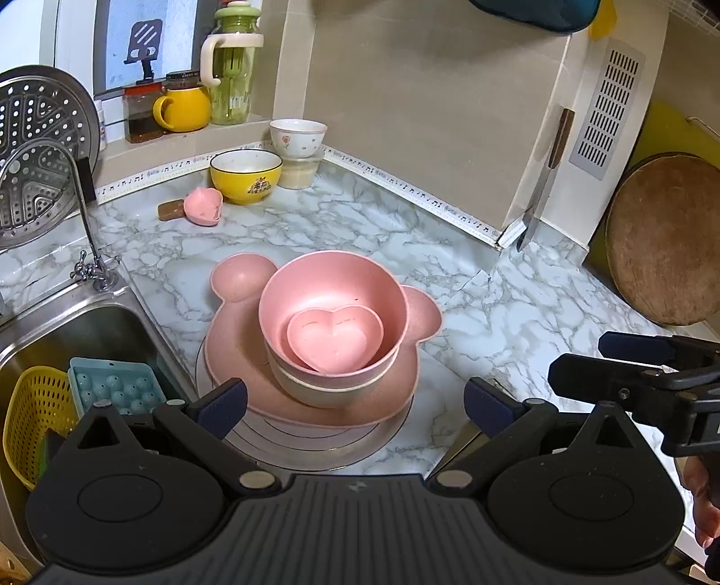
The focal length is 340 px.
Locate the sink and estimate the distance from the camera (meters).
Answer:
[68,329], 0.345 meters

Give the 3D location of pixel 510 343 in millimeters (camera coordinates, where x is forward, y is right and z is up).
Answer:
(425, 211, -58)

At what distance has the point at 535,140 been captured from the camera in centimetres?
39.5

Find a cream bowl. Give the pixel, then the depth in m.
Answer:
(324, 389), 0.245 m

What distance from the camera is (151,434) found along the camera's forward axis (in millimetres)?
79

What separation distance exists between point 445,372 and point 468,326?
9.2cm

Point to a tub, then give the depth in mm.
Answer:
(299,174), 630 mm

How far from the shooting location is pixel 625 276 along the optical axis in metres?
0.558

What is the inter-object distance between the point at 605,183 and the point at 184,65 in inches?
34.00

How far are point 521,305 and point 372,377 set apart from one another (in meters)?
0.357

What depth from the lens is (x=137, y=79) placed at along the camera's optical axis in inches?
16.23

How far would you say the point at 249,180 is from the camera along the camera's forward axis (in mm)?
512

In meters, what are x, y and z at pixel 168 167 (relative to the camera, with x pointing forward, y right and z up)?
(0.507, -0.338, 0.239)

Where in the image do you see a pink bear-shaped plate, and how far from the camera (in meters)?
(239, 288), 0.344 meters

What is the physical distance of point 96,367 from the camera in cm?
36.2

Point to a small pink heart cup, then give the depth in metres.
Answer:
[205,206], 0.507 metres

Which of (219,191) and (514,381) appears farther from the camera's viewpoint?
(219,191)

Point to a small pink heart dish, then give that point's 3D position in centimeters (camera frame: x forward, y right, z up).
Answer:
[335, 335], at (29.0, -1.7, -3.0)

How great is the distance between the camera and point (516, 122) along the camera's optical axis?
0.399 m

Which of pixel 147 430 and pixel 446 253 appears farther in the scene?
pixel 446 253

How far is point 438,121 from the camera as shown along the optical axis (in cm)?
48.1

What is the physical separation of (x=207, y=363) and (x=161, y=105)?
477 millimetres

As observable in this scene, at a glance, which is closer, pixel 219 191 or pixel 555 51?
pixel 555 51
